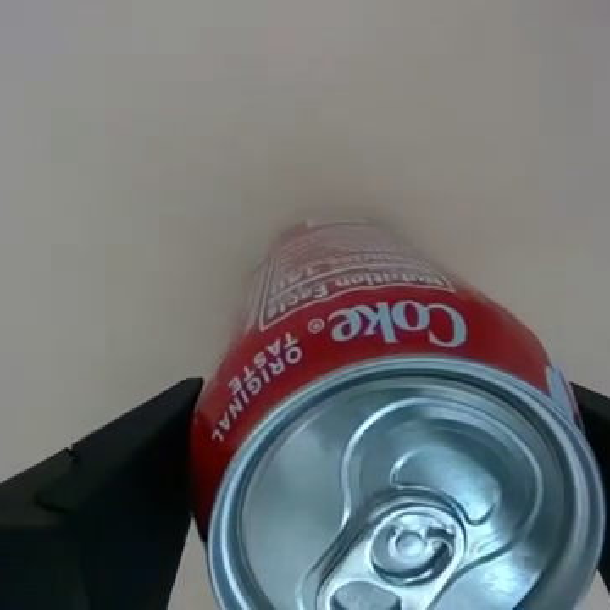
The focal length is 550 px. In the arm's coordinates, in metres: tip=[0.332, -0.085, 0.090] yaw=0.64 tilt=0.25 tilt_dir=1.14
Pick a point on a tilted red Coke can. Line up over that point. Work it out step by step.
Tilted red Coke can: at (399, 492)
Spot straight below the gripper: (377, 406)
Gap right in the picture ≈ -0.008 m (measured parallel to the ground, though from here the point appears right of the landing spot)
Gap up in the picture ≈ 0.002 m
Picture right, in the arm's axes = (cos(yaw), sin(yaw)) = (cos(0.64), sin(0.64)) = (0.802, 0.597)
Picture up, in the arm's axes = (-sin(yaw), cos(yaw)) = (-0.597, 0.802)
Move = gap right × picture right + gap up × picture up = -0.008 × (0.802, 0.597) + 0.002 × (-0.597, 0.802) = (-0.008, -0.003) m
New position = tip + move = (0.332, -0.085) + (-0.008, -0.003) = (0.324, -0.088) m
Length of the move = √((-0.008)² + (-0.003)²) = 0.009 m
Lined up before the move (within 0.02 m)? 0.009 < 0.02, so yes
